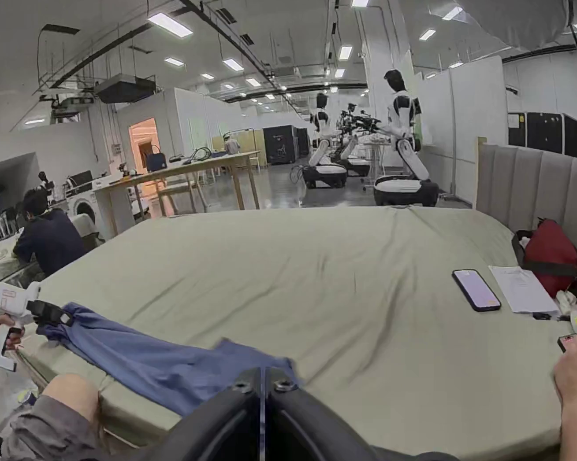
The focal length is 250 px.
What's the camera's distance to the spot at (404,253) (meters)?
0.707

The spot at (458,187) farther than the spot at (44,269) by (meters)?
1.777

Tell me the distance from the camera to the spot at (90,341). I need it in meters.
0.384

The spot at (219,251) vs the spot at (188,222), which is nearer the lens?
spot at (219,251)

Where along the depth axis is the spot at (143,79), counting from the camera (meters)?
5.572

